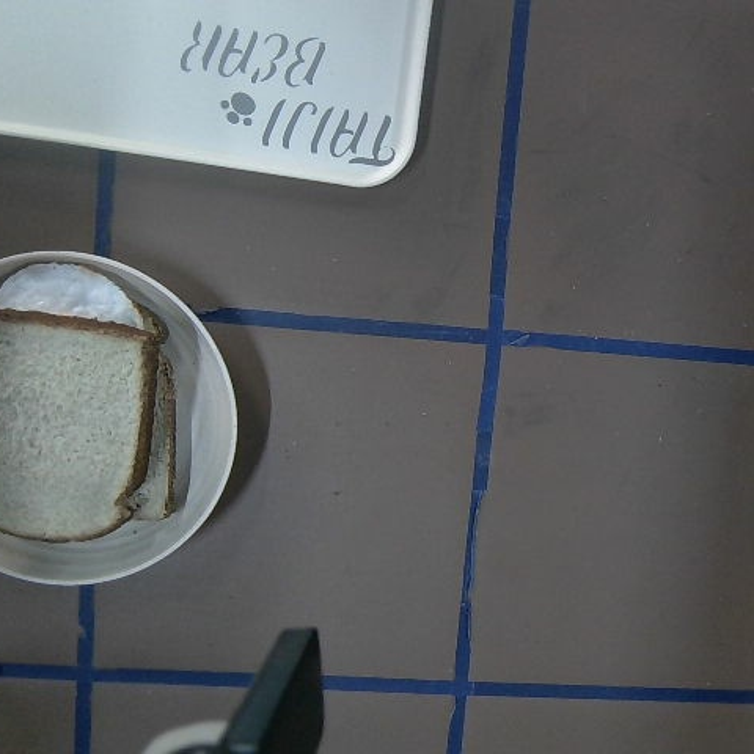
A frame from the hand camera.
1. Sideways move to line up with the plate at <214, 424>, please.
Left by 7.0in.
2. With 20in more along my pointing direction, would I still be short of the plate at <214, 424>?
No.
